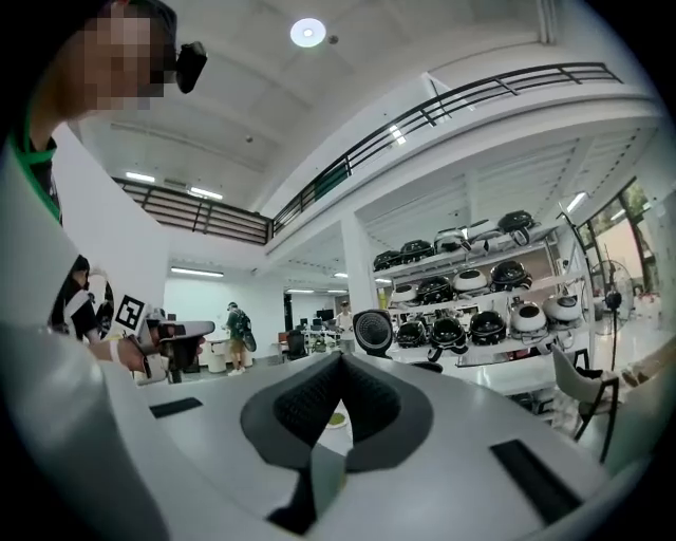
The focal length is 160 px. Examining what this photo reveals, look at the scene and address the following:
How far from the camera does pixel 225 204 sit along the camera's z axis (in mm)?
3112

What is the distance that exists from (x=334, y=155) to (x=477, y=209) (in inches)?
140.15

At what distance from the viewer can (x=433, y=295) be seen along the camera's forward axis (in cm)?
130.8

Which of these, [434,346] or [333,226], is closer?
[434,346]

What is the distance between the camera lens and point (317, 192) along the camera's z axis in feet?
9.28

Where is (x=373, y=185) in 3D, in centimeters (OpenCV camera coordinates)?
(37.2, -107.2, 171.9)

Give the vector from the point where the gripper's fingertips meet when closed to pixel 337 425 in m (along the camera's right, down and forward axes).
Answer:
(-0.009, 0.497, 0.355)

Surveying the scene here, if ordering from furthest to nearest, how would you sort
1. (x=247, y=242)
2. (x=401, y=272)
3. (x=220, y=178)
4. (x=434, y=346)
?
(x=220, y=178)
(x=247, y=242)
(x=401, y=272)
(x=434, y=346)

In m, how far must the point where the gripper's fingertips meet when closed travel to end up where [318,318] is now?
7.11

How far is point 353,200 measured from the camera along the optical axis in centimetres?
191.1

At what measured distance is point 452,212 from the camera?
7.949ft

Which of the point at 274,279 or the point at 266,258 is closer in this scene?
the point at 266,258

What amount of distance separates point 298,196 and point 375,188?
2.18m

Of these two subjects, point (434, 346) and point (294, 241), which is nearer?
point (434, 346)

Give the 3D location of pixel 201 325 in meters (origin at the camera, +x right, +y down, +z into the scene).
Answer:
(-0.274, 0.097, 0.245)

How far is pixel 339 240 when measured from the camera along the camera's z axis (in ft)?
10.68

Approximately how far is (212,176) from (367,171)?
19.579 ft

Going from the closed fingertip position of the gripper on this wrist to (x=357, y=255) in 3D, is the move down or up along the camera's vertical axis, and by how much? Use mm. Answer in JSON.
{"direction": "up", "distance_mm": 291}

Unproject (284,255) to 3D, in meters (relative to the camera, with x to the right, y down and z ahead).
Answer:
(-1.117, -0.410, 3.003)

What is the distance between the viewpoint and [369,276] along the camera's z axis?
1.79 meters

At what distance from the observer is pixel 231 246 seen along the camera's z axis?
3.12 metres

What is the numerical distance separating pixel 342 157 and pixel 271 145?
3.09 meters

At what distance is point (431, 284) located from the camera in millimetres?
1377

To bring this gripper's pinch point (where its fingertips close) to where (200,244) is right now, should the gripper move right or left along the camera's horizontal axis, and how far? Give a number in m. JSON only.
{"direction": "left", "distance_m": 2.956}

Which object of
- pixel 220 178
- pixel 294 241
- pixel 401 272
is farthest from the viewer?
pixel 220 178

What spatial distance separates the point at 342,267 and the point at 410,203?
10.823ft

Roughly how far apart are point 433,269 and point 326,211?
5.452 ft
